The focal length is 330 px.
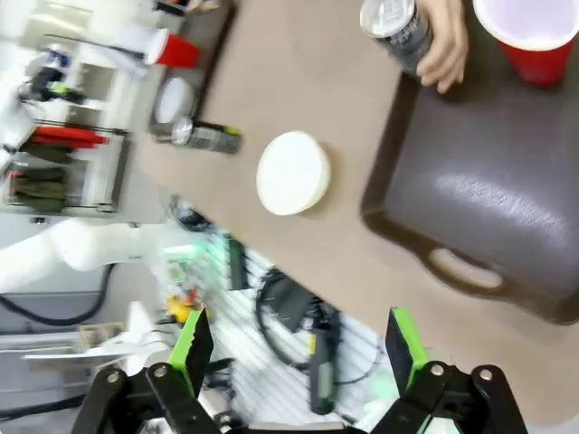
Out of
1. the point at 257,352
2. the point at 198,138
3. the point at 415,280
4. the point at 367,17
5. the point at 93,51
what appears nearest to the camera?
the point at 367,17

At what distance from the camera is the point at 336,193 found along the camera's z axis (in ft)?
1.45

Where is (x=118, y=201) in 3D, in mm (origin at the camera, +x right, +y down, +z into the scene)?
(-2013, -316, 3670)

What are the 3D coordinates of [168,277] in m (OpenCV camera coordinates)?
(-0.332, 0.144, 0.908)

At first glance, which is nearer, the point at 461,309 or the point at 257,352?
the point at 461,309

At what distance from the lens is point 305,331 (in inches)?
24.08

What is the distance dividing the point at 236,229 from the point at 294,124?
0.22 metres

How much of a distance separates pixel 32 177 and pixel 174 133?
3.61 meters

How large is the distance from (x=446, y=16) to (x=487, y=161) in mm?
155

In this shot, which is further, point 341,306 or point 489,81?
point 341,306

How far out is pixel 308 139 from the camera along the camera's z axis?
41.4cm

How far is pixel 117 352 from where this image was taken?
0.83 meters

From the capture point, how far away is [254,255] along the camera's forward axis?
2.464ft

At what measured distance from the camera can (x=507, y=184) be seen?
0.28m

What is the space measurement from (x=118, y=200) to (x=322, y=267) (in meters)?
3.84

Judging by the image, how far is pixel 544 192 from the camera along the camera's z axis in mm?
253

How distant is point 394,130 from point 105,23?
3.80 meters

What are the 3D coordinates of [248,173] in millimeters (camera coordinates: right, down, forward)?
(-63, -97, 584)

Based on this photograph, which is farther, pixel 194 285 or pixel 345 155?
pixel 194 285

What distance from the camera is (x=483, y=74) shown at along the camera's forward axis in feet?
0.96

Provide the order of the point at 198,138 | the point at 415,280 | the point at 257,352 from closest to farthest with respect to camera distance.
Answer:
the point at 415,280, the point at 198,138, the point at 257,352

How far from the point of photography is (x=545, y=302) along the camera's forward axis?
0.25 metres

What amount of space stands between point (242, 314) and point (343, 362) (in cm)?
30.5
